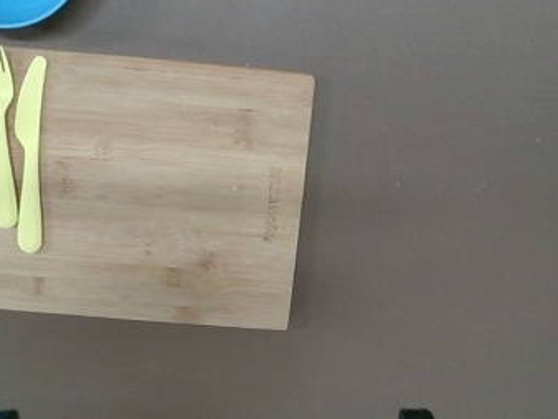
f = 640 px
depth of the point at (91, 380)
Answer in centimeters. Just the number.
61.7

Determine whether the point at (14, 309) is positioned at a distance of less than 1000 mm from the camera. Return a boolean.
true

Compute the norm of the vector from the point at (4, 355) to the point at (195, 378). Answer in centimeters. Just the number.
18.4

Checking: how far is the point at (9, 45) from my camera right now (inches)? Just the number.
21.1

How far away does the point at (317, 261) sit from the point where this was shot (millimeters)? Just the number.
606

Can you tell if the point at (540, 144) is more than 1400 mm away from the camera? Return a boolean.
false

